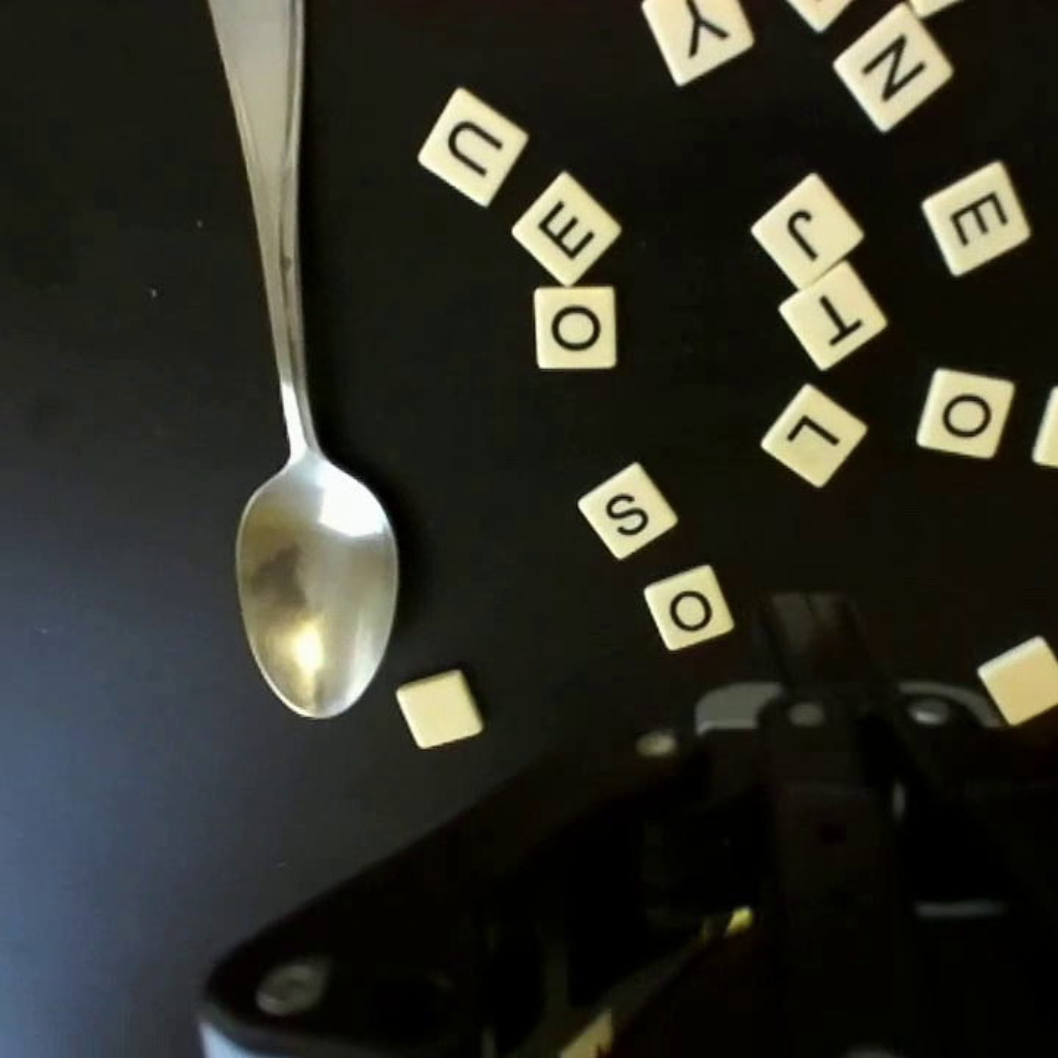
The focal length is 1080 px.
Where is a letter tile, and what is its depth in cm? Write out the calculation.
Position in the image: (814, 437)
Opposite edges: (789, 469), (837, 404)
Apparent span = √((837 - 789)² + (469 - 404)²) = 81 px
Actual span ≈ 1.9 cm
Depth = focal length · actual span / apparent span = 1080 · 1.9 / 81 = 25.3 cm
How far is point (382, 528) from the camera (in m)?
0.269
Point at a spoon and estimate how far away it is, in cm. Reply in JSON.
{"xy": [319, 588], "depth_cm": 27.0}
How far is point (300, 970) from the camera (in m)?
0.086
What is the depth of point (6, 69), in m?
0.244
